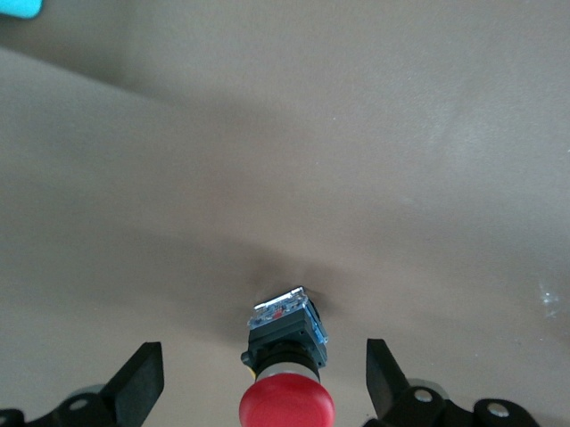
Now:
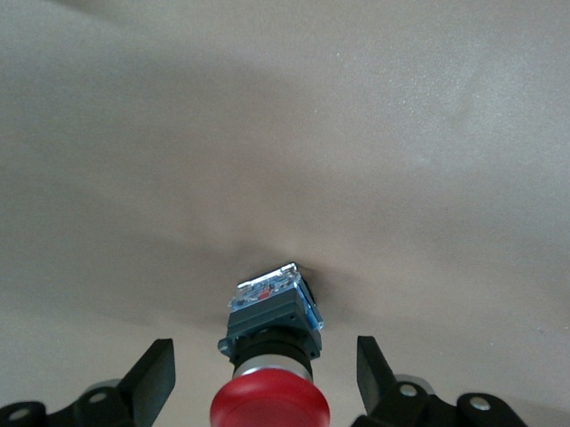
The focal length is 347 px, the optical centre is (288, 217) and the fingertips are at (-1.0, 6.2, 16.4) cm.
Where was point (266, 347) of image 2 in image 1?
[282, 357]
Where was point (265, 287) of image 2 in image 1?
[278, 308]
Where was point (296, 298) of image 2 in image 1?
[305, 316]
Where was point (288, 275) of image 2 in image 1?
[297, 298]
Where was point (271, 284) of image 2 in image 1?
[283, 306]
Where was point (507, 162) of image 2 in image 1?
[476, 200]
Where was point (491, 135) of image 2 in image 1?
[462, 178]
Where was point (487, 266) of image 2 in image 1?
[467, 287]
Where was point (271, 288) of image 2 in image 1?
[283, 309]
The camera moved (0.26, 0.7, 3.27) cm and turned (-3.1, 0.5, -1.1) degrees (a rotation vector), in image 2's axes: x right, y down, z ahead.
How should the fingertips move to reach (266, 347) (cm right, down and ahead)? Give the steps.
In image 1: (282, 357)
Lens distortion: small
Corrected for the turn = (282, 357) rotated by (3.1, -0.5, 1.1) degrees = (277, 335)
Disparity in y = 335 - 347 = -12 px
Pixels from centre = 335 - 217 = 118 px
Depth = (focal length · move down - pixels from centre · move ahead) / disparity = (347 · 0.7 - 118 · 3.27) / (-12) = (242.9 - 385.86) / (-12) = -142.96 / (-12) = 11.9 cm
Right of the camera = (x - centre x) · depth / focal length = (266 - 288) · 11.9 / 347 = -0.8 cm
Down from the camera = (y - centre y) · depth / focal length = (347 - 217) · 11.9 / 347 = 4.5 cm
From the fingertips = (right, down, depth) - fingertips = (-0.8, 4.5, 11.9) - (-1.0, 6.2, 16.4) = (0.2, -1.7, -4.5) cm
Between the fingers? no
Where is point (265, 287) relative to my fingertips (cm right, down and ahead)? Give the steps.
In image 1: (278, 308)
Lens distortion: small
Corrected for the turn = (278, 308) rotated by (3.1, -0.5, 1.1) degrees = (274, 288)
Disparity in x = 274 - 265 = 9 px, too small to triangulate
Estimated depth ≈ 16.5 cm
Right of the camera = (x - centre x) · depth / focal length = (265 - 288) · 16.5 / 347 = -1.1 cm
Down from the camera = (y - centre y) · depth / focal length = (287 - 217) · 16.5 / 347 = 3.3 cm
From the fingertips = (right, down, depth) - fingertips = (-1.1, 3.3, 16.5) - (-1.0, 6.2, 16.4) = (-0.1, -2.9, 0.1) cm
Between the fingers? no
